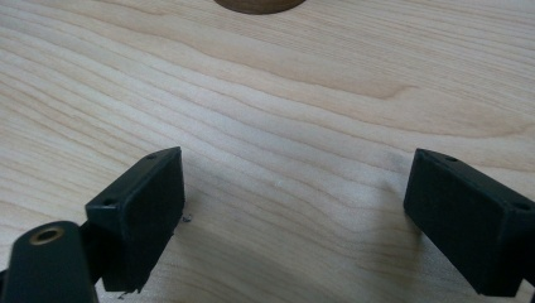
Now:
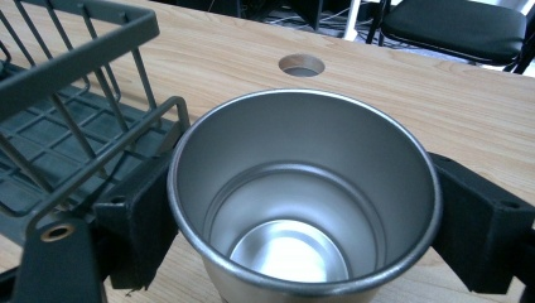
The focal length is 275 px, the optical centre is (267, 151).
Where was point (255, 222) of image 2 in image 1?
out of view
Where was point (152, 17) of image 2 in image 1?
out of view
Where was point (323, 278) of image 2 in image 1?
out of view
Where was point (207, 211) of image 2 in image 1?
out of view
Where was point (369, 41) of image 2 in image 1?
out of view
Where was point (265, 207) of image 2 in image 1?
out of view
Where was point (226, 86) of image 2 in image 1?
out of view
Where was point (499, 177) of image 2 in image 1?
out of view
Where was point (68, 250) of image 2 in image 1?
on the gripper
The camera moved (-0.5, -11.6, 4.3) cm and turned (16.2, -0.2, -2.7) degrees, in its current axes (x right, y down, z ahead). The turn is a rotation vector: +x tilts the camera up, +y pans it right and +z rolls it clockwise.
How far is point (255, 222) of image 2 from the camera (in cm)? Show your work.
Match in image 1: out of view, so can't triangulate
Estimated depth ~ 13.0 cm
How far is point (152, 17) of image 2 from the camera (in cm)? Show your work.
Match in image 1: out of view, so can't triangulate
Estimated depth ~ 11.6 cm
